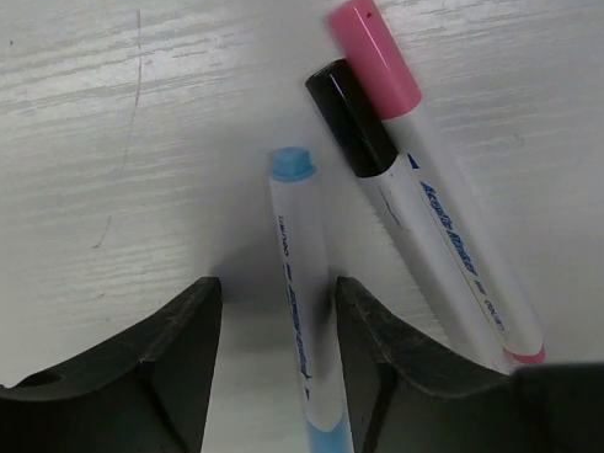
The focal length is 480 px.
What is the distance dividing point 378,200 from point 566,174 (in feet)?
0.18

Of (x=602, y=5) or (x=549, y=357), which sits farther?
(x=549, y=357)

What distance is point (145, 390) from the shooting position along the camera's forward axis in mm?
81

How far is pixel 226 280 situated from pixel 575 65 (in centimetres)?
11.5

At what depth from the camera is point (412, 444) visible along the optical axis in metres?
0.06

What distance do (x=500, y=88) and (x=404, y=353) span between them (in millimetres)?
83

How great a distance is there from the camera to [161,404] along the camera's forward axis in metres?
0.09

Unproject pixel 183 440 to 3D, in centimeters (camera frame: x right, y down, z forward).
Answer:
(-2.6, 4.8, 10.6)

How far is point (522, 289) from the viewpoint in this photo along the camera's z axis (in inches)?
5.97

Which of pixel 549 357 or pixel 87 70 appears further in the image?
pixel 549 357

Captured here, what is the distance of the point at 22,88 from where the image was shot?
0.13 meters

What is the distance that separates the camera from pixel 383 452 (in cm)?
8.2

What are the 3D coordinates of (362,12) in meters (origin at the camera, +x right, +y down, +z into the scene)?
(0.015, -0.052, 0.118)

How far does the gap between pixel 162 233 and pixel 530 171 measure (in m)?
0.11

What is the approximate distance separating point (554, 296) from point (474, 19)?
0.291 feet

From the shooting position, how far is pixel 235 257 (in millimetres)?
146

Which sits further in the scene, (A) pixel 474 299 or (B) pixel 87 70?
(A) pixel 474 299

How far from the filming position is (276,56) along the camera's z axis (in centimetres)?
12.6

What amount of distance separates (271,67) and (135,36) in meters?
0.04

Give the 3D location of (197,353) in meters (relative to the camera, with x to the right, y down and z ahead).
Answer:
(-0.027, 0.032, 0.121)

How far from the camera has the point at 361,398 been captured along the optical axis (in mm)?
104
